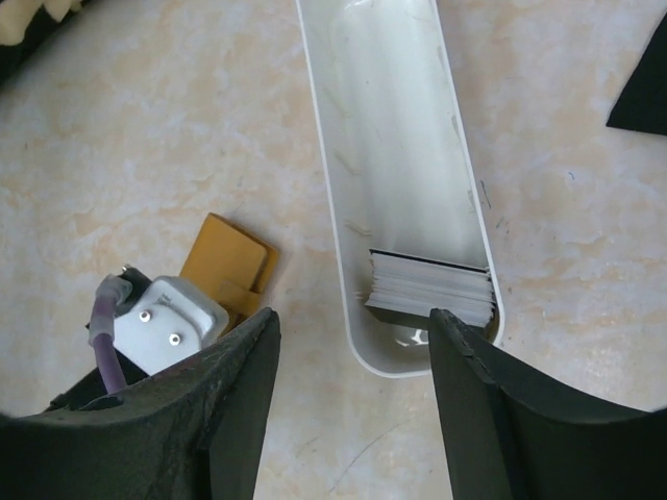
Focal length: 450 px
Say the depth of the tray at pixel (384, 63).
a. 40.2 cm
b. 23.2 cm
a
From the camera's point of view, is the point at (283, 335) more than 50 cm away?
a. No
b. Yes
a
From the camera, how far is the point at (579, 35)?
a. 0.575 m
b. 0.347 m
b
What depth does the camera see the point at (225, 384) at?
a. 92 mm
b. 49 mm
a
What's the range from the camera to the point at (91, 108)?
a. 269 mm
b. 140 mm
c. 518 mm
c
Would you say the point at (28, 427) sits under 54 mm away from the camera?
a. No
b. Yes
b
